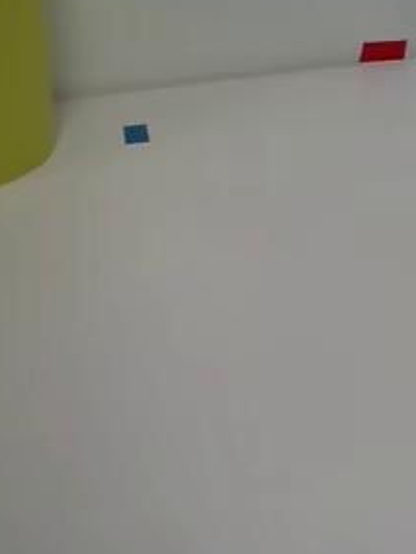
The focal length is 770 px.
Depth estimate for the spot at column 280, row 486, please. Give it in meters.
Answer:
0.293
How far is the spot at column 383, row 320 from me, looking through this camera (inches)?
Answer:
15.0
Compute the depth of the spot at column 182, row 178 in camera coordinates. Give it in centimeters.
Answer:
53.7
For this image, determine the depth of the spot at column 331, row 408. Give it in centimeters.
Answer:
33.1
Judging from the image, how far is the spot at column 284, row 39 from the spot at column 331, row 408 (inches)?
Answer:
17.6
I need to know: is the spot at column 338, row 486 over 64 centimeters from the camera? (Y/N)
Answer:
N
